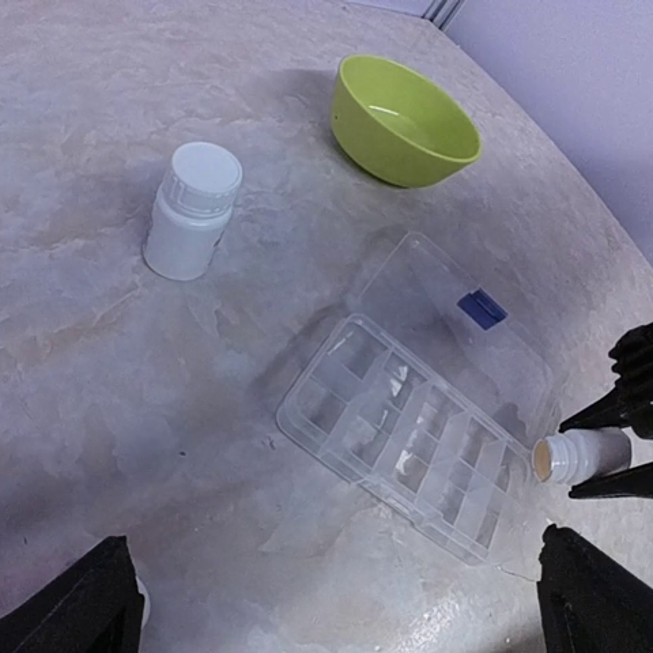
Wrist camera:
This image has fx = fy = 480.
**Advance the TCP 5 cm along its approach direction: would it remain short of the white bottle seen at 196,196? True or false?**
True

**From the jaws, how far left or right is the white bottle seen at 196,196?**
Left by 5.1 cm

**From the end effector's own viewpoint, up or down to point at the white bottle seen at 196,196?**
Up

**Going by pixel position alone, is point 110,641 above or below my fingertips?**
Below

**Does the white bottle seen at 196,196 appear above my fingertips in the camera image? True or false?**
True

